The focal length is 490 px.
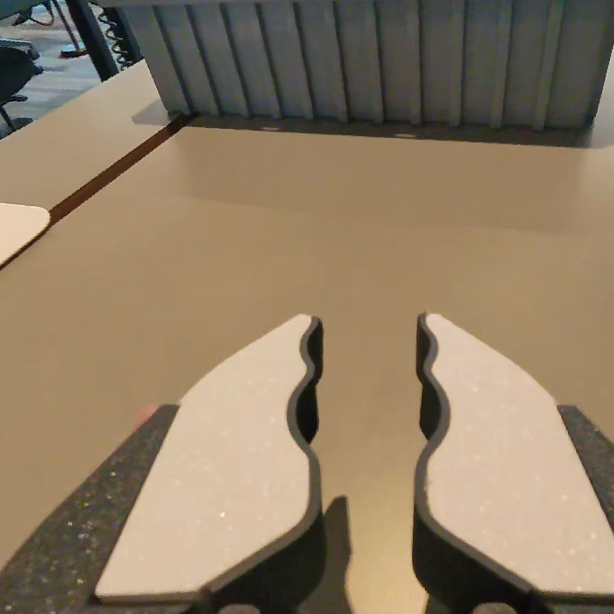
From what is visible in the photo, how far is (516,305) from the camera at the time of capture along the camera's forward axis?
24.0 cm

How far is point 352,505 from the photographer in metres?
0.18

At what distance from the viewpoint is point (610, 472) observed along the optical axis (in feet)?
0.23

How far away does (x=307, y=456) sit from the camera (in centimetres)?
8.0

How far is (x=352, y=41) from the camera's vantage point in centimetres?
39.2

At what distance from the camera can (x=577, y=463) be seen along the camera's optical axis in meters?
0.07

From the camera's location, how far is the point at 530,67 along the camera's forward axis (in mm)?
351

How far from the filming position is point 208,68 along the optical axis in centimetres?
45.9

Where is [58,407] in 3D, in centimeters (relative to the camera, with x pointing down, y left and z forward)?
(5.2, 11.6, 24.8)

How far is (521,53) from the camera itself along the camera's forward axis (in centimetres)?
34.8
